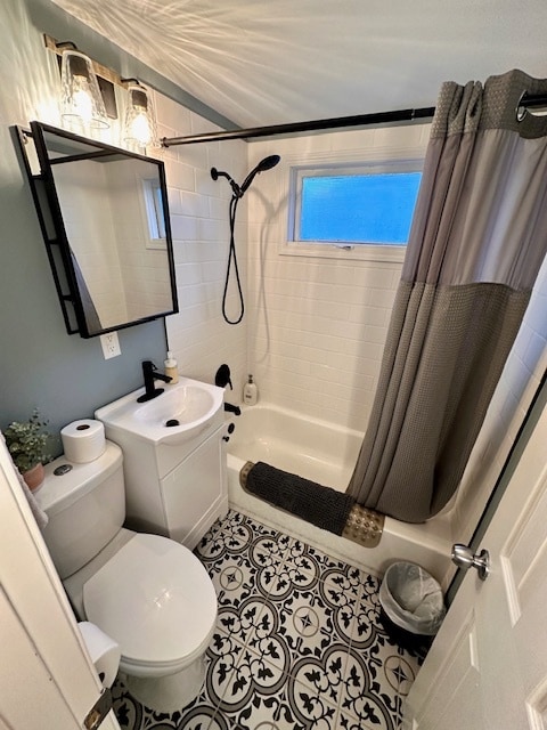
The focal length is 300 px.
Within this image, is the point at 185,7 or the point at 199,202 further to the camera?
the point at 199,202

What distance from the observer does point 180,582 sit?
43.8 inches

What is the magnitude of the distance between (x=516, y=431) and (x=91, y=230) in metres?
1.69

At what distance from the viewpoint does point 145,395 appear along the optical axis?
1.41m

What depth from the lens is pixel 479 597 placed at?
2.23 ft

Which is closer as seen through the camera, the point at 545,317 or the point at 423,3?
the point at 423,3

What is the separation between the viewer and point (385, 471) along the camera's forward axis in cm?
152

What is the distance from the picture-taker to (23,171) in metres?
0.90

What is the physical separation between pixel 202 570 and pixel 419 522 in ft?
3.55

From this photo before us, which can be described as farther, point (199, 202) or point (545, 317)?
point (199, 202)

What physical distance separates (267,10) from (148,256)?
913 millimetres

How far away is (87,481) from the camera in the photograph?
104cm

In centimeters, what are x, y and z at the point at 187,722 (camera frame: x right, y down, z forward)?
(-31, 127, 107)

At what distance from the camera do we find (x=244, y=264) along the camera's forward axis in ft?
6.87

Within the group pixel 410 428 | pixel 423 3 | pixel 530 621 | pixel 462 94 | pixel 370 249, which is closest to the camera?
pixel 530 621

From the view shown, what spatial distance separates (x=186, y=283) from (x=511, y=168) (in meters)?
1.43

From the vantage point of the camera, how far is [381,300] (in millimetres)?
1841

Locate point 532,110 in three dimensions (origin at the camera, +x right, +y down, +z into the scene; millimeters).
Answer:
(785, -771, 912)

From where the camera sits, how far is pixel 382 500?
61.3 inches

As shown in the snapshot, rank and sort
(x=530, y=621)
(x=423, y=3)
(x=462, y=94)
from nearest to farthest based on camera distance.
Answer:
(x=530, y=621) → (x=423, y=3) → (x=462, y=94)

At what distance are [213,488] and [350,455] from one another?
105 centimetres

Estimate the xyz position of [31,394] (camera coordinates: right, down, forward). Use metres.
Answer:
(-0.83, 0.10, 1.03)

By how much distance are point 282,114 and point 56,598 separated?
1.98 metres
